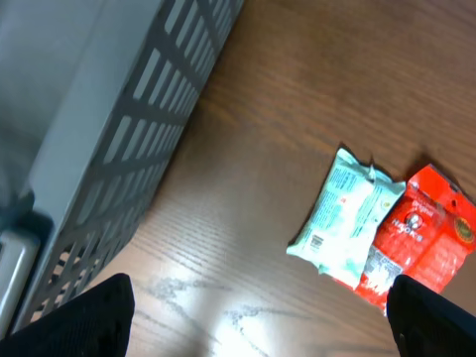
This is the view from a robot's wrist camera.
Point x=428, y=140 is 0.0 inches above the tabletop.
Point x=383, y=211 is 1.2 inches above the tabletop.
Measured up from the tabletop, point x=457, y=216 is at 1.0 inches.
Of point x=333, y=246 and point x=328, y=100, point x=333, y=246 is higher.
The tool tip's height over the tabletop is 11.1 inches.
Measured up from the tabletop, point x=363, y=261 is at 1.1 inches.
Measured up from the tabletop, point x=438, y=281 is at 1.3 inches.
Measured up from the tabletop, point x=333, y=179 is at 0.8 inches.
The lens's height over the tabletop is 14.7 inches.
